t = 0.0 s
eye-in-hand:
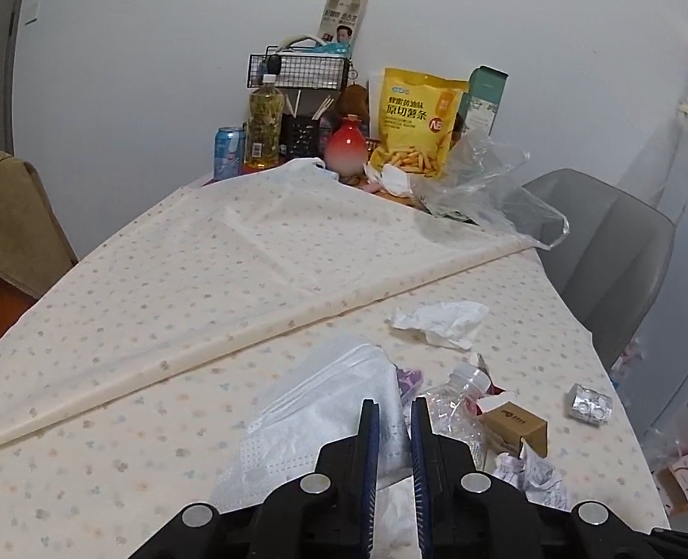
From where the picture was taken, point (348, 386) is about 13.0 centimeters away.
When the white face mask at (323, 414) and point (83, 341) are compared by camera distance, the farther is point (83, 341).
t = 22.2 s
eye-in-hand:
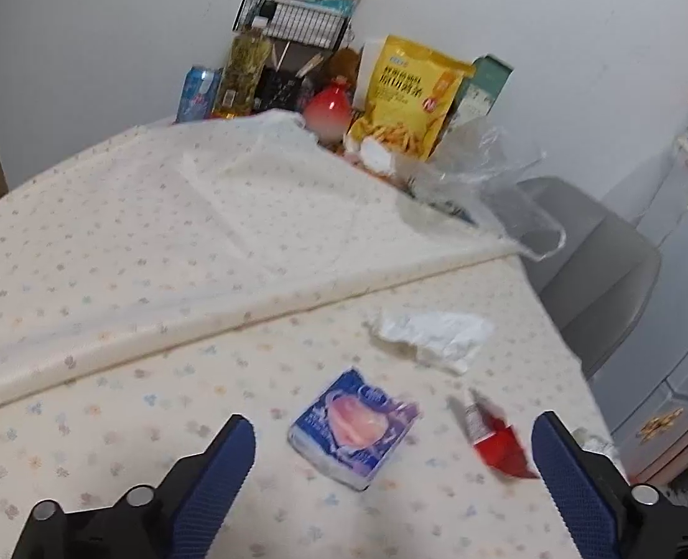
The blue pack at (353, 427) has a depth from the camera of 20.7 centimeters.
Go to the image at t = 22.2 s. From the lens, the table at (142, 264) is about 28.4 centimeters away.
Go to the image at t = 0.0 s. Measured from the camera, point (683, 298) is 86.5 centimeters away.
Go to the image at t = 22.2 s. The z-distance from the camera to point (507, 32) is 82.8 centimeters.
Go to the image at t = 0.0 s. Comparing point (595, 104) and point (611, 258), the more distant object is point (595, 104).
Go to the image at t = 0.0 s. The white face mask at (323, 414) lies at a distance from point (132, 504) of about 18.0 centimeters.
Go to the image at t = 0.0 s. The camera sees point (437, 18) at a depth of 89.4 centimeters.
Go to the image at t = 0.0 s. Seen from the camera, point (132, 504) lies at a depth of 19.2 centimeters.
